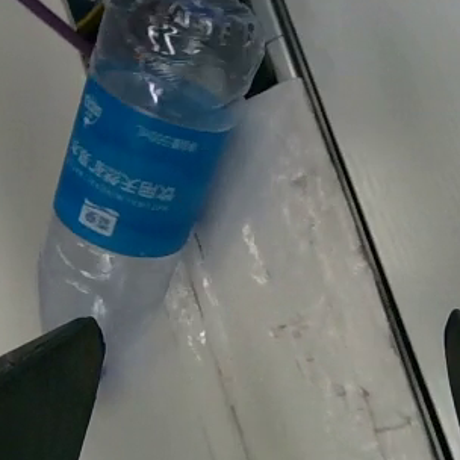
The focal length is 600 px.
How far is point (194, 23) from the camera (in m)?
0.23
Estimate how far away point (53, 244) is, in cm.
27.7
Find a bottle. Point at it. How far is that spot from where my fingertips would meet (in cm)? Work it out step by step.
Where the fingertips would meet: pixel (272, 327), depth ≈ 14.9 cm
Bottle: pixel (177, 55), depth ≈ 23.6 cm
Ahead = object depth − fingertip depth = 23.6 − 14.9 = 8.7 cm
Right of the fingertips ≈ -4.1 cm
Down from the fingertips ≈ -9.6 cm
Total distance = √(ahead² + right² + down²) = √(8.7² + (-4.1)² + (-9.6)²) = 13.6 cm
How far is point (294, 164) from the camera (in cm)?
28.4
